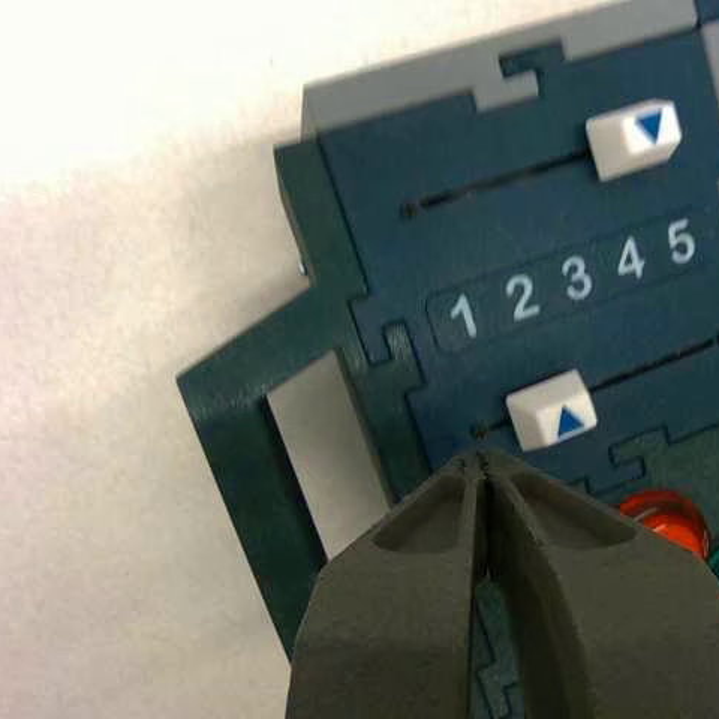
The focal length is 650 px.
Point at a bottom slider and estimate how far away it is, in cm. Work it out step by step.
Position in the image: (553, 409)
Endpoints: (514, 426), (589, 397)
Size in the image = √((589 - 514)² + (426 - 397)²) = 80 px
True size ≈ 1.9 cm
Depth = focal length · true size / size in the image = 650 · 1.9 / 80 = 15.4 cm
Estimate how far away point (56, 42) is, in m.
0.207
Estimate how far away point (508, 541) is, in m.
0.113
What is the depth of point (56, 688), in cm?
22.9
